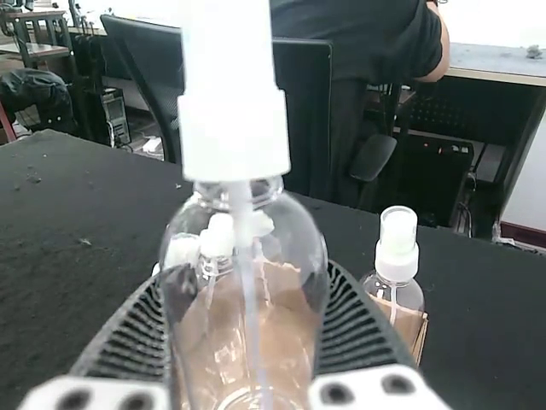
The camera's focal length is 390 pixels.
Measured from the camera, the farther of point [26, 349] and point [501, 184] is point [501, 184].
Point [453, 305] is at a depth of 333 mm.
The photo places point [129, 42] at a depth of 722 mm.
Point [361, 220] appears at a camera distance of 424 mm.
